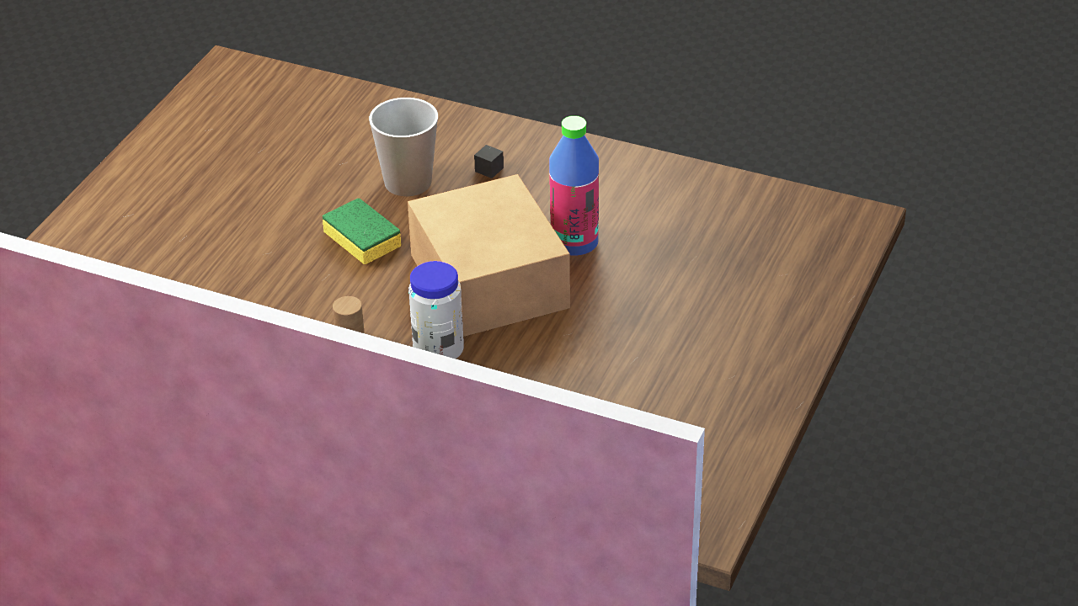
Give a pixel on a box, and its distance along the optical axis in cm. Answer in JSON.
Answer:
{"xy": [493, 252], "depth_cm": 256.0}

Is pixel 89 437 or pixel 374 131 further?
pixel 374 131

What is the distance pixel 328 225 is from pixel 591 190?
1.153ft

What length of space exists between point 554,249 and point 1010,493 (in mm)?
1118

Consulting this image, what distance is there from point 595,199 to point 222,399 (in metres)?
0.673

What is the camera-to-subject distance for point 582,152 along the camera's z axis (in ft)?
8.547

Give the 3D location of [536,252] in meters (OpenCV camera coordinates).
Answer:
(-0.003, -0.061, 2.557)

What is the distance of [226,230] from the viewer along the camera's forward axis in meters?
2.744

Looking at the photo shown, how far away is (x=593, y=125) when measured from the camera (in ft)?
13.478

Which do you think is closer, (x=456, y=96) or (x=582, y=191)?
(x=582, y=191)

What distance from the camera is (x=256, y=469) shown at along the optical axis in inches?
87.08

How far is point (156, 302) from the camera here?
2.110 m

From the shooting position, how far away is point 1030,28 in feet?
14.274

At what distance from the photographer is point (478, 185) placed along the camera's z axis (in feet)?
8.737

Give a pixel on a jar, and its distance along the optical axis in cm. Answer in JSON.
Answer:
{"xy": [436, 309], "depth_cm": 247.3}

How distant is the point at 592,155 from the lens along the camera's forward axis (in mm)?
2617

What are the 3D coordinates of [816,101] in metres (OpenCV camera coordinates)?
(0.550, -0.400, 4.160)

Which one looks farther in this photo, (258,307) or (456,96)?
(456,96)

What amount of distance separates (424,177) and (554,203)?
21.7 centimetres
